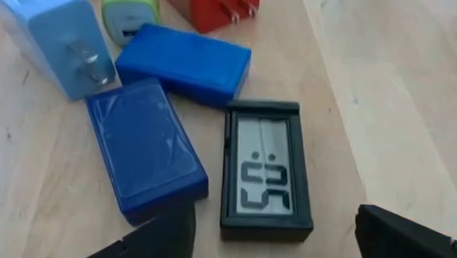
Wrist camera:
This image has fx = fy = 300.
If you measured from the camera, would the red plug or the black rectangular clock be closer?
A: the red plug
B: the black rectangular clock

B: the black rectangular clock

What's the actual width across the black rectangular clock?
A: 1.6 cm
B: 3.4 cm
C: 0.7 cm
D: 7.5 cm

B: 3.4 cm

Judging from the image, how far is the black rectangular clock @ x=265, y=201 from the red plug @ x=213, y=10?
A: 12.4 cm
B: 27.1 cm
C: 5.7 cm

A: 12.4 cm

